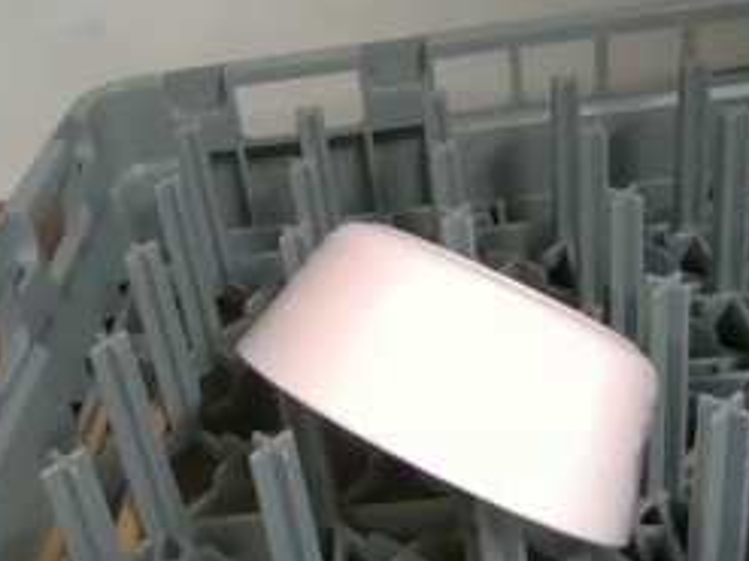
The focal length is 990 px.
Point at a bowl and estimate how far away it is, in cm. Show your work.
Pixel: (465, 371)
Edges: (290, 286), (640, 461)
Apparent span = sqrt((640 - 290)**2 + (461 - 286)**2) = 391 px
Physical span ~ 10.3 cm
Distance = focal length * physical span / apparent span = 990 * 10.3 / 391 = 26.1 cm
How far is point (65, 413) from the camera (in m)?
0.372
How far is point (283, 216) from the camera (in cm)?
49.9
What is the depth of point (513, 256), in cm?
45.0
